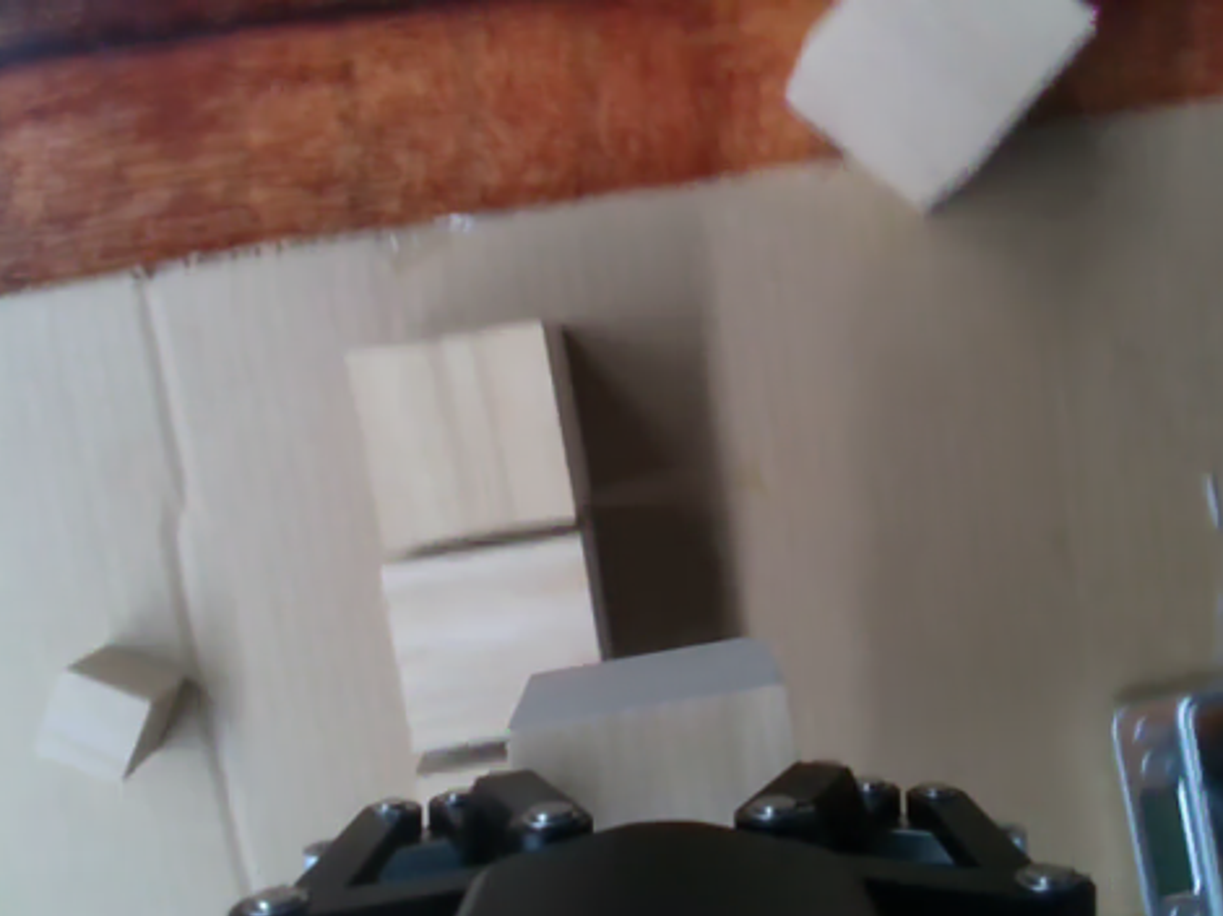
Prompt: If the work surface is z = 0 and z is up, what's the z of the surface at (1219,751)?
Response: approx. 0.8 in

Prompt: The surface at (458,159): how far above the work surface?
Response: approx. 0.0 in

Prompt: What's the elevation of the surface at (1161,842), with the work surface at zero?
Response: approx. 0.6 in

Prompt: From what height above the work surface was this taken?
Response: approx. 16.1 in

